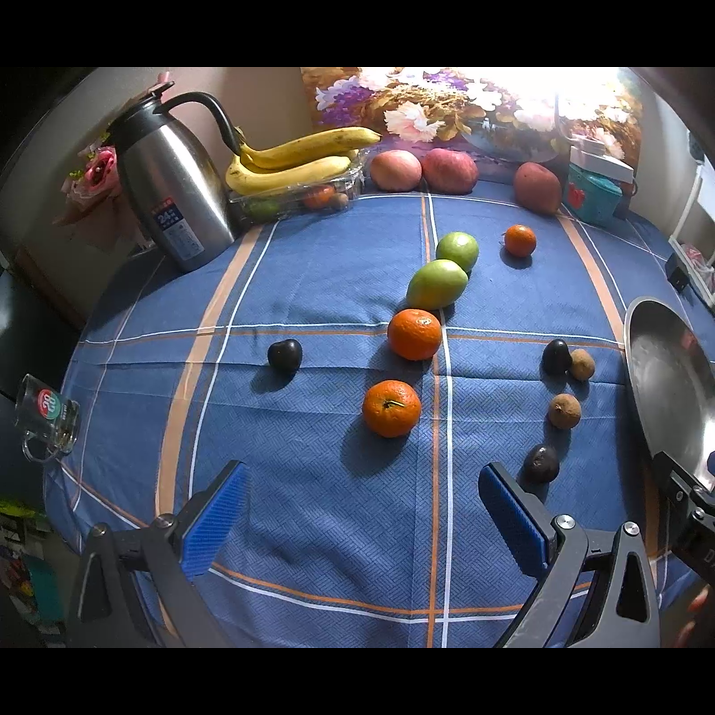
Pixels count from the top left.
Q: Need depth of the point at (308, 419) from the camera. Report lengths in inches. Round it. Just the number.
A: 8
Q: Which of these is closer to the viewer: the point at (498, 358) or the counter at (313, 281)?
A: point at (498, 358)
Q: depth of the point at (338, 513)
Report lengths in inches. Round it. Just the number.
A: 6
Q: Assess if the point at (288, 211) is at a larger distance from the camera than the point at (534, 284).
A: yes
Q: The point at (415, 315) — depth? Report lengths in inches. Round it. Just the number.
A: 7
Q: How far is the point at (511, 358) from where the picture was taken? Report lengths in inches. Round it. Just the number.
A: 8
